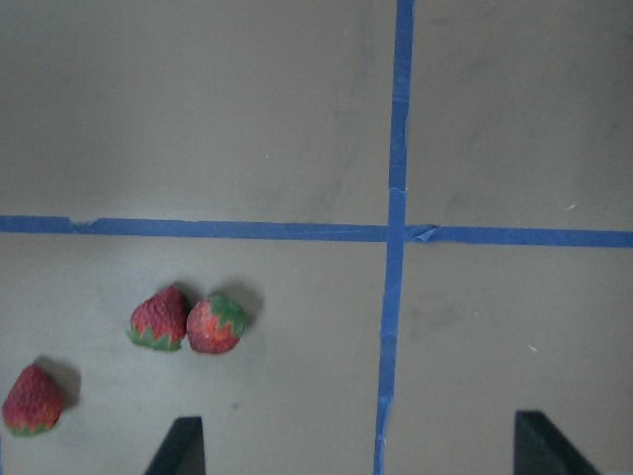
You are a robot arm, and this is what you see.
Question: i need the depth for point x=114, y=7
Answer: 10.9in.

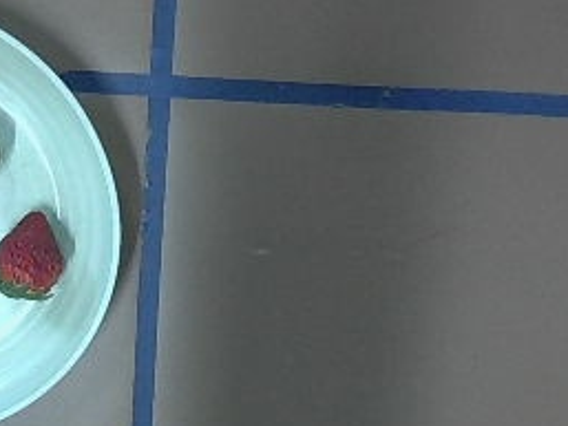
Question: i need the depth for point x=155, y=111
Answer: 17.9in.

